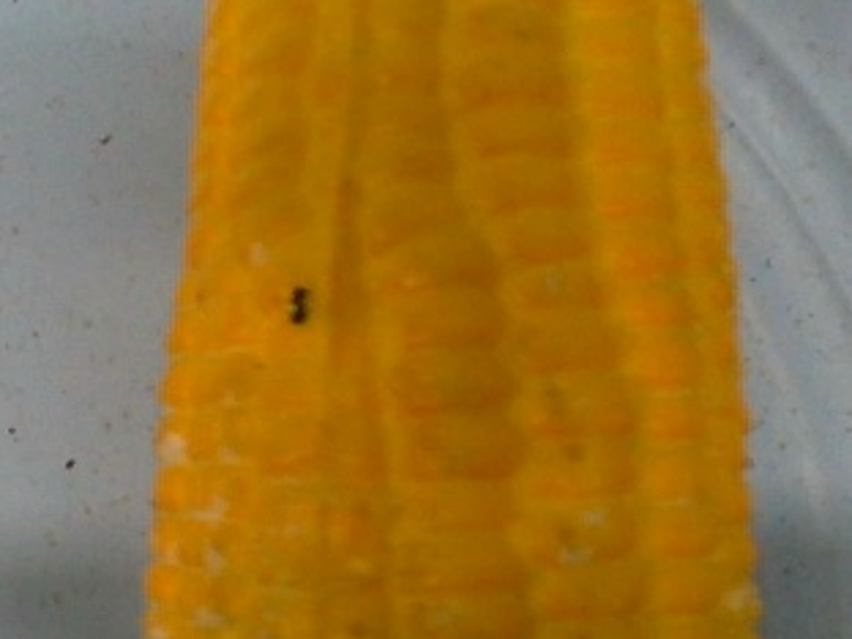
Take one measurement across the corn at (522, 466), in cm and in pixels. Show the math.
Actual size ≈ 4.1 cm
Endpoints: (159, 466), (744, 466)
Size in pixels = 744 − 159 = 585 px
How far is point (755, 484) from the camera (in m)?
0.113
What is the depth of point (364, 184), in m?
0.072
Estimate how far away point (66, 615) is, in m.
0.112
